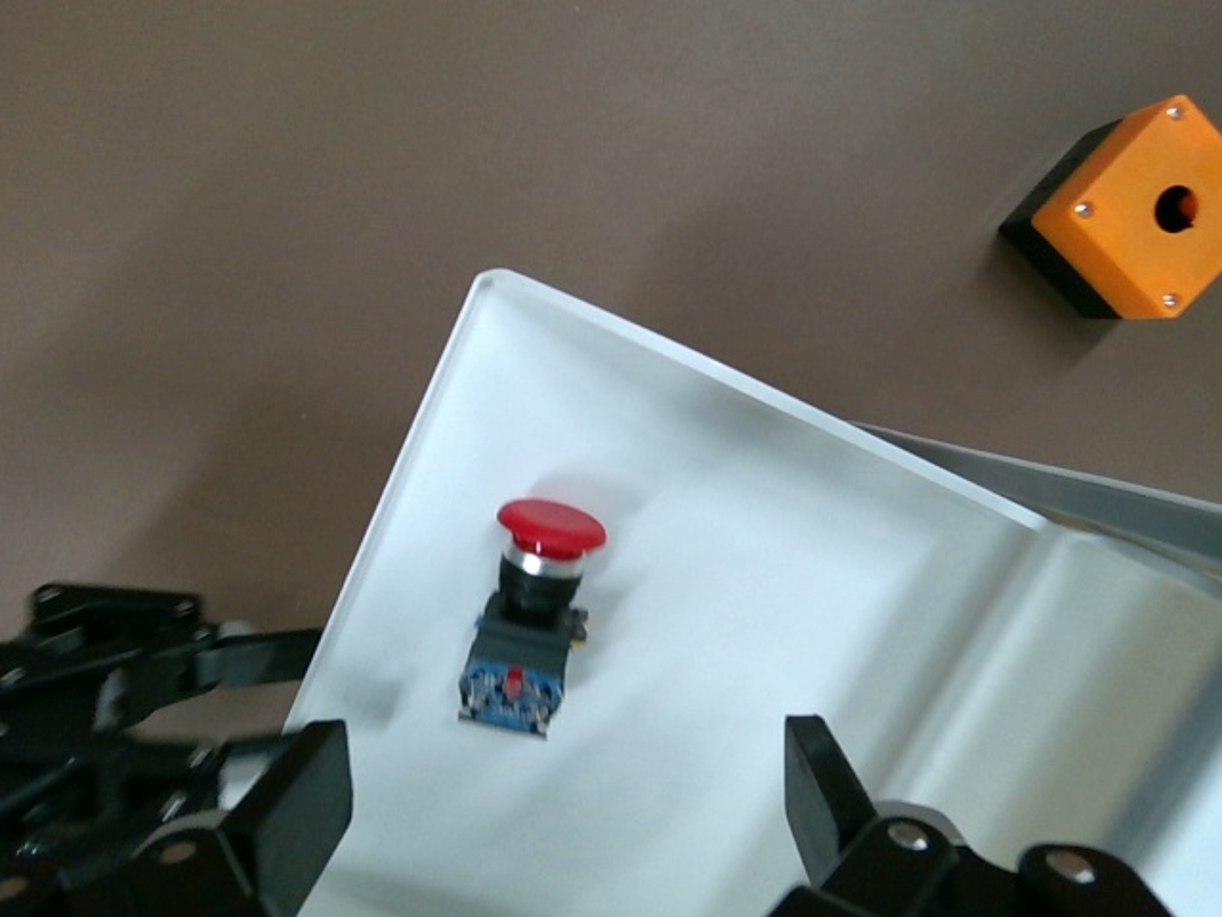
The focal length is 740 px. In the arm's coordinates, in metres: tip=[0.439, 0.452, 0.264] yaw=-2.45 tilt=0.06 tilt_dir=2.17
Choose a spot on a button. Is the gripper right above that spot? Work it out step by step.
Button: at (531, 616)
Where the gripper would land: (583, 584)
Offset right in the picture ≈ -0.018 m
Offset up in the picture ≈ -0.010 m
Picture right, in the arm's axes = (cos(yaw), sin(yaw)) = (cos(-2.45), sin(-2.45)) = (-0.770, -0.638)
Picture up, in the arm's axes = (-sin(yaw), cos(yaw)) = (0.638, -0.770)
Move = offset right × picture right + offset up × picture up = -0.018 × (-0.770, -0.638) + (-0.010) × (0.638, -0.770) = (0.007, 0.019) m
Target = tip + move = (0.439, 0.452) + (0.007, 0.019) = (0.446, 0.471) m
Distance to move = √(0.007² + 0.019²) = 0.02025 m
Lined up (within 0.02 m)? 0.02025 ≥ 0.02, so no
